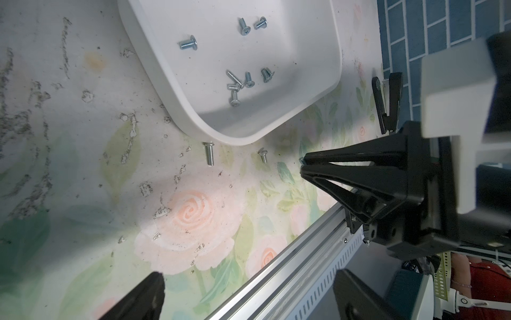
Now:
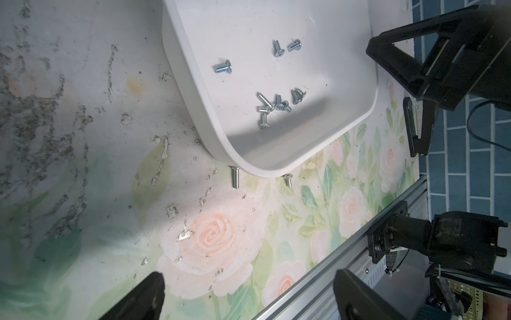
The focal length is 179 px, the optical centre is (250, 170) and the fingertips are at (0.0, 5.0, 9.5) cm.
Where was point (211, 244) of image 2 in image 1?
[190, 221]
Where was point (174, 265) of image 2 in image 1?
[153, 242]
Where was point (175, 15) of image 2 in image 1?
out of view
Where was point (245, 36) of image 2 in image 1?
[209, 13]
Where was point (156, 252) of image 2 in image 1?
[132, 230]
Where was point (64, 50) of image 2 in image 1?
[9, 22]
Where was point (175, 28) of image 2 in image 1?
[131, 3]
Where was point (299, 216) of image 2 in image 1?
[277, 192]
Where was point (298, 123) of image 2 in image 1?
[270, 100]
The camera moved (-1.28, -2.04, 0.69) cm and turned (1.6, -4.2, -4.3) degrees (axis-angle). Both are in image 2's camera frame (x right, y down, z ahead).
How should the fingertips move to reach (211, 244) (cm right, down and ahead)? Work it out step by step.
In image 1: (190, 221)
Lens distortion: small
Corrected for the turn = (190, 221) rotated by (-1.6, 4.2, 4.3) degrees = (200, 221)
Shift in y = 221 - 244 = -23 px
Pixels from centre = 221 - 170 = 51 px
Depth = (focal length × move down - pixels from centre × move ahead) / shift = (179 × (-2.04) - 51 × 0.69) / (-23) = (-365.16 - 35.19) / (-23) = -400.35 / (-23) = 17.4 cm
Right of the camera ≈ -3.8 cm
Down from the camera ≈ 6.8 cm
Offset = (right, down, depth) - fingertips = (-3.8, 6.8, 17.4) - (0.0, 5.0, 9.5) = (-3.8, 1.8, 7.9) cm
Between the fingers? no
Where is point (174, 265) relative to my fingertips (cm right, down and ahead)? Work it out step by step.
In image 1: (153, 242)
Lens distortion: small
Corrected for the turn = (153, 242) rotated by (-1.6, 4.2, 4.3) degrees = (163, 238)
Shift in y = 238 - 265 = -27 px
Pixels from centre = 238 - 170 = 68 px
Depth = (focal length × move down - pixels from centre × move ahead) / shift = (179 × (-2.04) - 68 × 0.69) / (-27) = (-365.16 - 46.92) / (-27) = -412.08 / (-27) = 15.3 cm
Right of the camera ≈ -6.4 cm
Down from the camera ≈ 7.6 cm
Offset = (right, down, depth) - fingertips = (-6.4, 7.6, 15.3) - (0.0, 5.0, 9.5) = (-6.4, 2.6, 5.8) cm
Between the fingers? no
